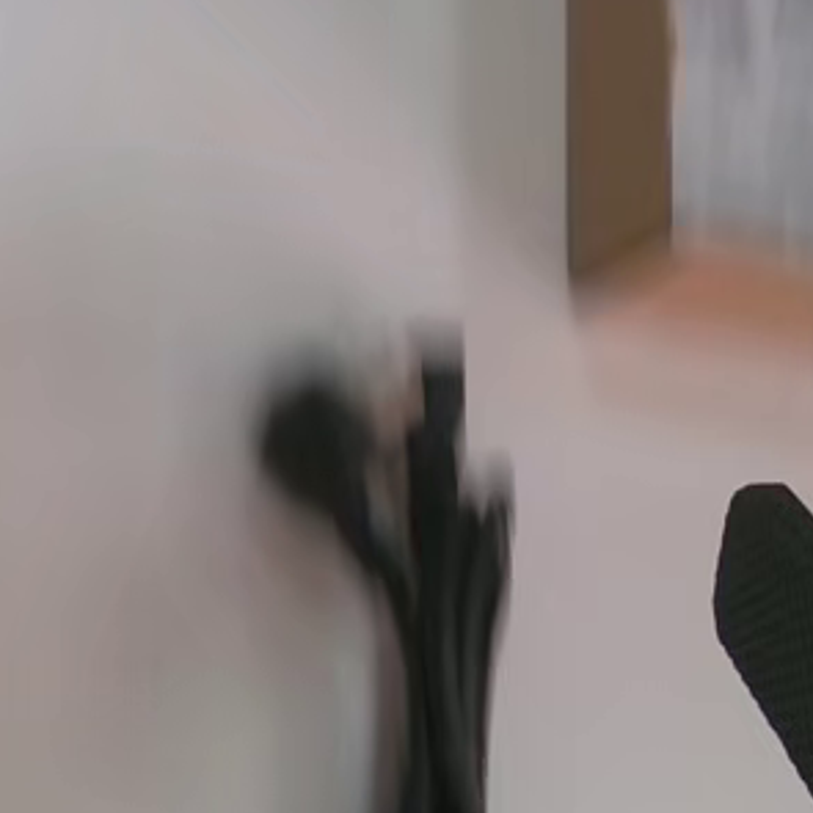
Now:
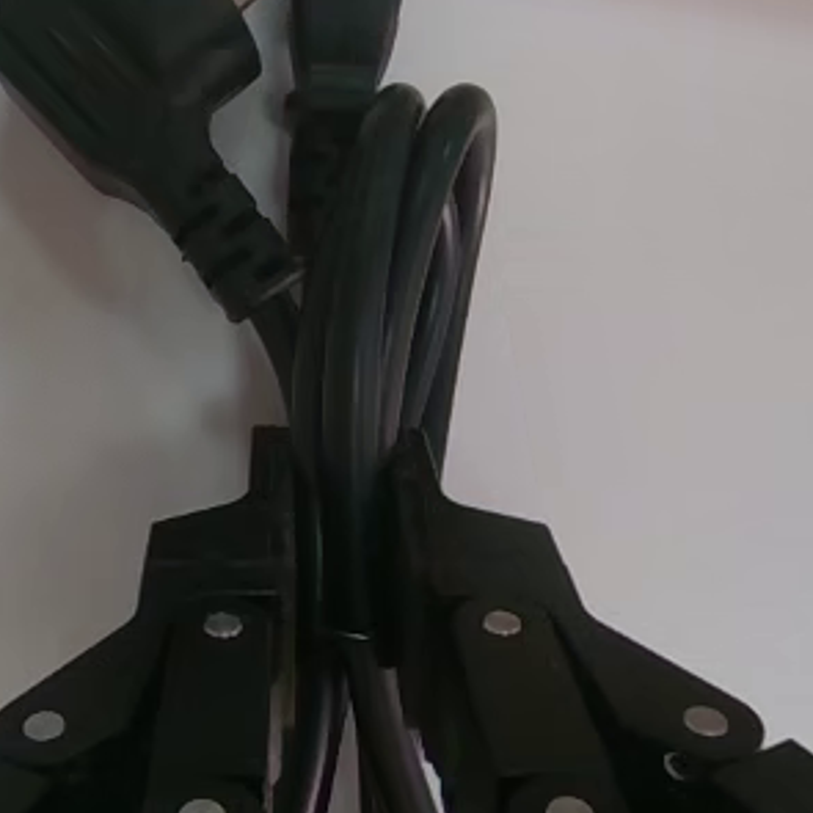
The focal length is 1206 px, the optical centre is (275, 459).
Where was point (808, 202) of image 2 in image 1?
[690, 509]
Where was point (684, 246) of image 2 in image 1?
[609, 535]
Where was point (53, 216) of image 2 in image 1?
[244, 507]
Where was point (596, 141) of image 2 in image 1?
[555, 470]
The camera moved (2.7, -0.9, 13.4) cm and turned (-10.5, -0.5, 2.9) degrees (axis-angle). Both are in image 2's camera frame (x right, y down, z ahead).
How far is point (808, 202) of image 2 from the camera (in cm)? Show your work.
In image 1: (690, 509)
Lens distortion: small
With the camera's turn undone = (690, 509) rotated by (10.5, 0.5, -2.9) degrees = (703, 265)
Shift in x = 703 - 808 = -105 px
Pixels from centre = 703 - 275 = 428 px
Depth = (focal length * move right - pixels from centre * move ahead) / shift = (1206 * 2.7 - 428 * 13.4) / (-105) = (3256.2 - 5735.2) / (-105) = -2479 / (-105) = 23.6 cm
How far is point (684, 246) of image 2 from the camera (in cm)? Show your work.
In image 1: (609, 535)
Lens distortion: small
With the camera's turn undone = (609, 535) rotated by (10.5, 0.5, -2.9) degrees = (620, 296)
Shift in x = 620 - 684 = -64 px
Pixels from centre = 620 - 275 = 345 px
Depth = (focal length * move right - pixels from centre * move ahead) / shift = (1206 * 2.7 - 345 * 13.4) / (-64) = (3256.2 - 4623) / (-64) = -1366.8 / (-64) = 21.4 cm
